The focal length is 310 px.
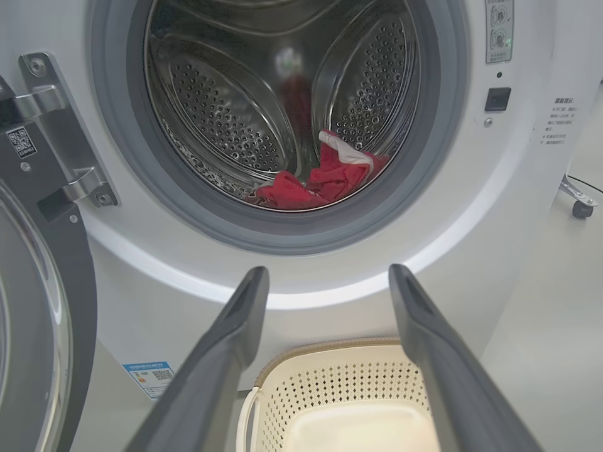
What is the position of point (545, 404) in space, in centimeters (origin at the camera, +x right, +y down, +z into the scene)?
(43.1, 31.6, 48.0)

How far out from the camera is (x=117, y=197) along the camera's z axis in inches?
12.04

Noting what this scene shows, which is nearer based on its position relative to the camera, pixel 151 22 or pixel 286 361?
pixel 151 22

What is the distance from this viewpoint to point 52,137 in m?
0.255

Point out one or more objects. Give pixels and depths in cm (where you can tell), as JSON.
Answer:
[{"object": "steel drum", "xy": [223, 107]}, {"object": "washing machine", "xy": [487, 207], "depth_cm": 30.7}, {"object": "cream basket", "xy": [336, 383], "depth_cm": 43.9}]

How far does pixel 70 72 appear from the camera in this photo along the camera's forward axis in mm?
248

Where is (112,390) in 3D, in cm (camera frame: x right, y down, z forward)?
(-28.3, 24.7, 45.5)

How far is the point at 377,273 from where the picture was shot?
1.212 feet

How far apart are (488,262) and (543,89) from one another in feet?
0.646

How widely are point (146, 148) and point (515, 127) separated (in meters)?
0.339

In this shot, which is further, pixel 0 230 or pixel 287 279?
pixel 287 279

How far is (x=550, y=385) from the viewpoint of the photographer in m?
0.508

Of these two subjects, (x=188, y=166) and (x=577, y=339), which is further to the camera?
(x=577, y=339)

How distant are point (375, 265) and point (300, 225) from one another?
0.349 ft

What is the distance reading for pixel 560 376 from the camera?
1.718ft

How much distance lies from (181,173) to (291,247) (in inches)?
5.43

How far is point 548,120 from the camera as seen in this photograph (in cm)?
25.5

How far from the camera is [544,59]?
23.2cm
